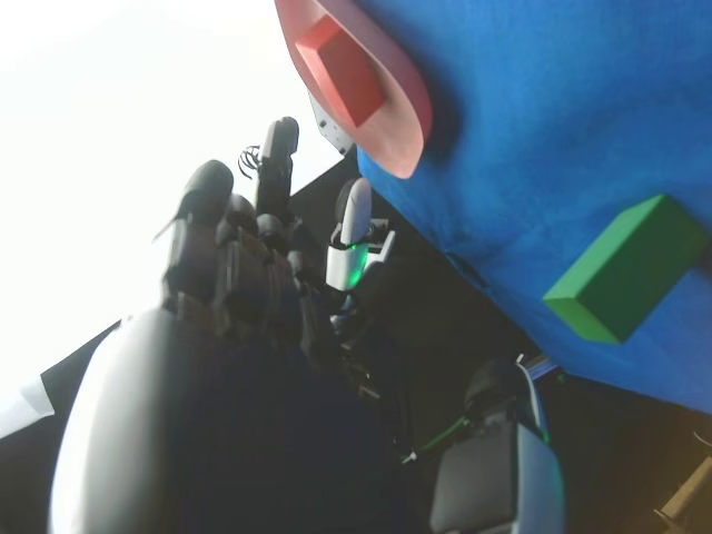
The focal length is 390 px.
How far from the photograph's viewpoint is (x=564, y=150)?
0.538 ft

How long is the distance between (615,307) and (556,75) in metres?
0.09

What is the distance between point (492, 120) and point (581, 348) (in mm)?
242

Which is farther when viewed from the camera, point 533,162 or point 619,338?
point 533,162

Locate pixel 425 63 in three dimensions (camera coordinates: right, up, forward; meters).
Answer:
(0.031, 0.124, 0.195)

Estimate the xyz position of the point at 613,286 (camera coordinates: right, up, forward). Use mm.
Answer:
(89, 6, 134)

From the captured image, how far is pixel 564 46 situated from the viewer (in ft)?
0.41

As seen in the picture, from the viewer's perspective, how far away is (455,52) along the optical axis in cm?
17.1

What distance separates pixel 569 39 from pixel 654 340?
19.2cm

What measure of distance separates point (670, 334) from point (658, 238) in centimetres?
11.1

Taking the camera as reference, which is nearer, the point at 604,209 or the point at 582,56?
the point at 582,56

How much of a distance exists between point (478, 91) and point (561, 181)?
58mm

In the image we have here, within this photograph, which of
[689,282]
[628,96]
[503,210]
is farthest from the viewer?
[503,210]

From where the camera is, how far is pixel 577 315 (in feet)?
0.47

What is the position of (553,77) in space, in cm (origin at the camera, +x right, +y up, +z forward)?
(7.1, 8.4, 13.9)

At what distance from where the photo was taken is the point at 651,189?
14.2 centimetres

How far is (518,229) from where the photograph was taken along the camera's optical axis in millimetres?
251

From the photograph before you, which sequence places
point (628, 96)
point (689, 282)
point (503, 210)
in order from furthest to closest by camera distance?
1. point (503, 210)
2. point (689, 282)
3. point (628, 96)

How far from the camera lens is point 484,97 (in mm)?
179

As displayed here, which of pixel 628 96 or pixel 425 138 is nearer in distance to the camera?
pixel 628 96

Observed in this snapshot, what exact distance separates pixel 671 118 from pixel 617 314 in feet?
0.21

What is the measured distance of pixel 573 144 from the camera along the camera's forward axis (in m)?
0.16

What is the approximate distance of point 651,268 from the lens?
0.443 ft
